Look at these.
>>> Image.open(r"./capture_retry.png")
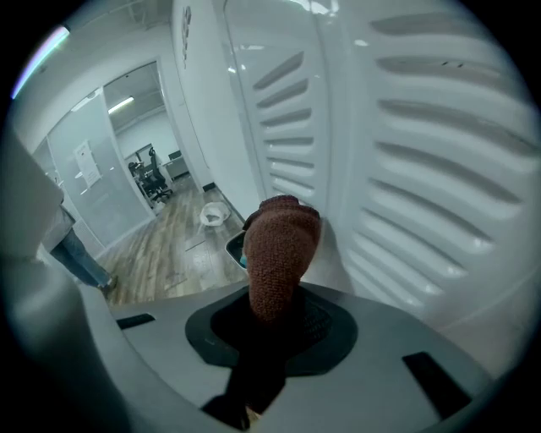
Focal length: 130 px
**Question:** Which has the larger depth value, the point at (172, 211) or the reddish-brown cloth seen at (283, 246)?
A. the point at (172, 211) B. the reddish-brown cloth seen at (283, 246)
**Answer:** A. the point at (172, 211)

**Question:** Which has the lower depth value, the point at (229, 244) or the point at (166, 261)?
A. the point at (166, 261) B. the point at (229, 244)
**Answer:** B. the point at (229, 244)

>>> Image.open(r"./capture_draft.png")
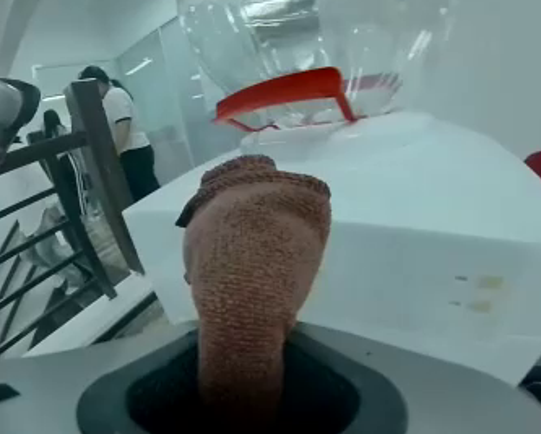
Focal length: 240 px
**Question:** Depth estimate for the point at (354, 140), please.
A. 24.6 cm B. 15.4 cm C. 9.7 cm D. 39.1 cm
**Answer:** B. 15.4 cm

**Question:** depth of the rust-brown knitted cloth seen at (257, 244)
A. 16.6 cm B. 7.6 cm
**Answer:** B. 7.6 cm

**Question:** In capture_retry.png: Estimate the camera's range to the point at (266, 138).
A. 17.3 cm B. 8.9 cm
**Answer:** B. 8.9 cm

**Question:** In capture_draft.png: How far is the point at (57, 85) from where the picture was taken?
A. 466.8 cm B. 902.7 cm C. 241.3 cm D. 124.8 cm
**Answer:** C. 241.3 cm

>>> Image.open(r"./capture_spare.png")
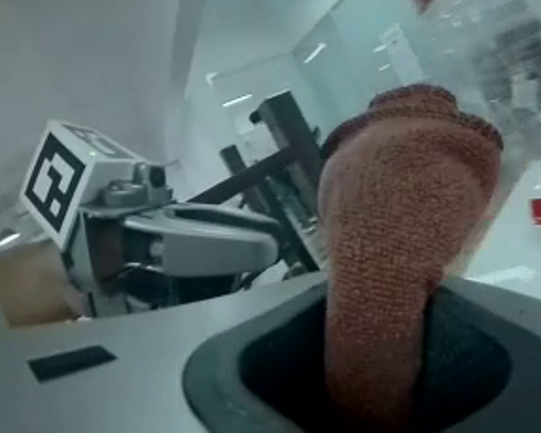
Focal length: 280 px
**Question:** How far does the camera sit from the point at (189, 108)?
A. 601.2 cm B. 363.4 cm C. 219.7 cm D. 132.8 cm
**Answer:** B. 363.4 cm

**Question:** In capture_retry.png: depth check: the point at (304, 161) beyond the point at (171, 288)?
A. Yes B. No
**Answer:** B. No

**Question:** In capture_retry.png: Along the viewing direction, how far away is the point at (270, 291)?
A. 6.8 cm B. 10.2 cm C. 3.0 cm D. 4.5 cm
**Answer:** A. 6.8 cm

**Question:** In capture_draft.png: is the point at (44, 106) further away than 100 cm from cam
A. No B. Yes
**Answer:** B. Yes

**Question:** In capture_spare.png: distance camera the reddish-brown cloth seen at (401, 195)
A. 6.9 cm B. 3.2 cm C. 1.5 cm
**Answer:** A. 6.9 cm

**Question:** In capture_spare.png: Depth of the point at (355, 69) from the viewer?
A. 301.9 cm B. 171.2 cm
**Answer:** A. 301.9 cm

